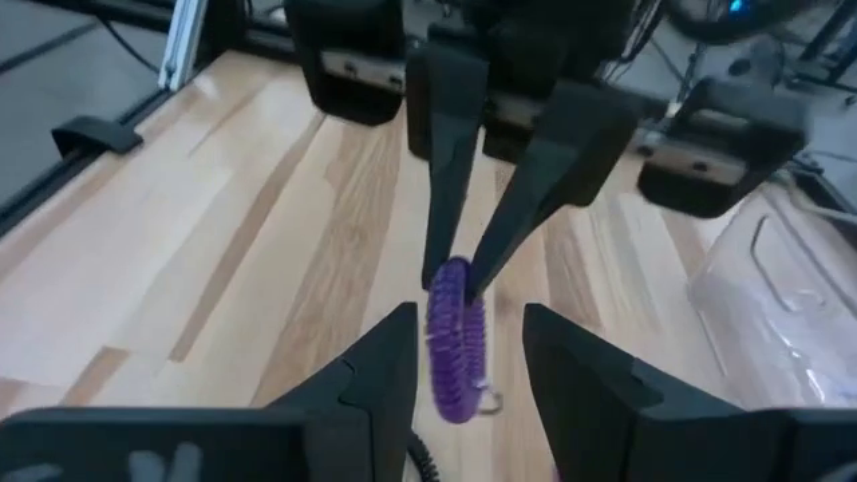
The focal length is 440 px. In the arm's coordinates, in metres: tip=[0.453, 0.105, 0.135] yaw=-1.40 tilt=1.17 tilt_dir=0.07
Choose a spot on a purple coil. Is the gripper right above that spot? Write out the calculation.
Purple coil: at (450, 367)
Going straight down, the gripper lands at: (458, 343)
Gap right in the picture ≈ -0.002 m
Gap up in the picture ≈ -0.006 m
Picture right, in the arm's axes = (cos(yaw), sin(yaw)) = (cos(-1.40), sin(-1.40)) = (0.170, -0.985)
Picture up, in the arm's axes = (-sin(yaw), cos(yaw)) = (0.985, 0.170)
Move = gap right * picture right + gap up * picture up = -0.002 * (0.170, -0.985) + (-0.006) * (0.985, 0.170) = (-0.006, 0.001) m
Goal = tip + move = (0.453, 0.105) + (-0.006, 0.001) = (0.447, 0.106) m
Length of the move = sqrt((-0.006)^2 + 0.001^2) = 0.006 m
Lined up (within 0.02 m)? 0.006 < 0.02, so yes
